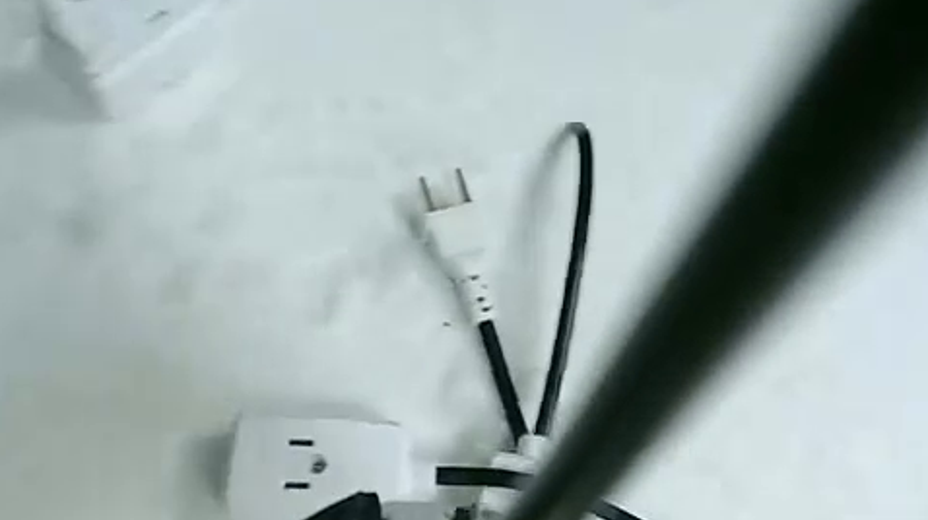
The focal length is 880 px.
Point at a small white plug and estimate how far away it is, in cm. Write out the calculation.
Pixel: (123, 43)
Edges: (45, 41), (205, 36)
Size in the image = sqrt((205 - 45)**2 + (41 - 36)**2) = 160 px
Real size ~ 5.4 cm
Distance from the camera = focal length * real size / size in the image = 880 * 5.4 / 160 = 29.7 cm
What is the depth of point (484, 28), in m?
0.325
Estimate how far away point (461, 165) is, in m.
0.303
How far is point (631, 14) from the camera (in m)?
0.337
